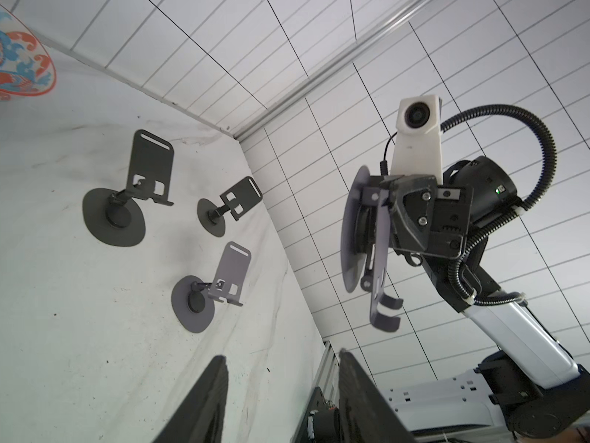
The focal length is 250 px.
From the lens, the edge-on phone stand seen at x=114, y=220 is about 33.3 cm away.
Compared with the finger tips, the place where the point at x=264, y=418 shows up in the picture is lower.
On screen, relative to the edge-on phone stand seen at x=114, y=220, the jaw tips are lower.
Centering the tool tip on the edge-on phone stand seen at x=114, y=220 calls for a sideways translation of 21.3 cm left.
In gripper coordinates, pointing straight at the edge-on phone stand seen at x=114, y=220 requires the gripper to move down.
